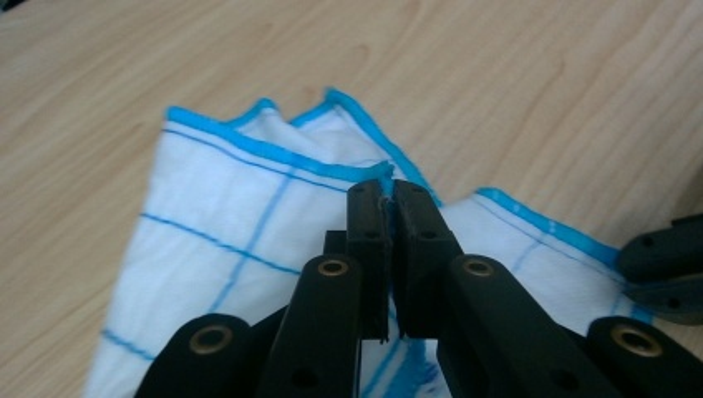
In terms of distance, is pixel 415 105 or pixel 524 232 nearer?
pixel 524 232

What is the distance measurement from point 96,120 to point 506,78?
0.734ft

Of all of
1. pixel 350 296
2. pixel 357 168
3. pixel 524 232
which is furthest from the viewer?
pixel 357 168

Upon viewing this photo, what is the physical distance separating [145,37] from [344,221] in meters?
0.20

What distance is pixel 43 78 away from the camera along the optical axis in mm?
226

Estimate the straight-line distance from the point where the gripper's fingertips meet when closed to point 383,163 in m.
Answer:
0.05

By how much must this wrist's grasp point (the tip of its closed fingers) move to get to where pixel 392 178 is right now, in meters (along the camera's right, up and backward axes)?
(0.008, 0.017, -0.044)

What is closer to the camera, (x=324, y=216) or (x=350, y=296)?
(x=350, y=296)

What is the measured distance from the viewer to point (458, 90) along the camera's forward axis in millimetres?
181

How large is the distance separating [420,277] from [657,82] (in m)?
0.17

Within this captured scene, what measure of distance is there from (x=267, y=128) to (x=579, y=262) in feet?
0.47

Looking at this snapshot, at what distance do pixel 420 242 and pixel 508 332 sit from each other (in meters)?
0.03

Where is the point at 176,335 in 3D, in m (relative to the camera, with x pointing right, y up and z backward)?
(-0.029, -0.023, -0.059)

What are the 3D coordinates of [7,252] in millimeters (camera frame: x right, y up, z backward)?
(-159, -25, -165)

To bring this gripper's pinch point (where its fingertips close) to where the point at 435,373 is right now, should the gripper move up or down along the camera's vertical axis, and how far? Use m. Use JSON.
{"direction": "down", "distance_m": 0.042}

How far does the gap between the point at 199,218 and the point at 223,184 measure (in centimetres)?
1.8

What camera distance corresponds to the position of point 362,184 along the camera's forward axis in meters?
0.12

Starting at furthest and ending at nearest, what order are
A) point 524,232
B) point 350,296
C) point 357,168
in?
point 357,168 > point 524,232 > point 350,296

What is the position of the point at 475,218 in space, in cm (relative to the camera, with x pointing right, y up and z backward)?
(4.8, -0.7, -14.0)

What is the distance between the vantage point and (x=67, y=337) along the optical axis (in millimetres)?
142

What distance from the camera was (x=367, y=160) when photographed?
163 millimetres

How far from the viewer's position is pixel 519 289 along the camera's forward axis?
6.5 cm

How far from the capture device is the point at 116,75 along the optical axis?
0.22 meters

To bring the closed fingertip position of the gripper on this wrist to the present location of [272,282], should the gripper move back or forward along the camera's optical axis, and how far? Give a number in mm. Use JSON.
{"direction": "forward", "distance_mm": 28}

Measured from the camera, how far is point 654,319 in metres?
0.12

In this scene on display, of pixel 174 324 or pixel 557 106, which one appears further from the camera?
pixel 557 106

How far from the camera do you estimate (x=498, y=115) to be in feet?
0.56
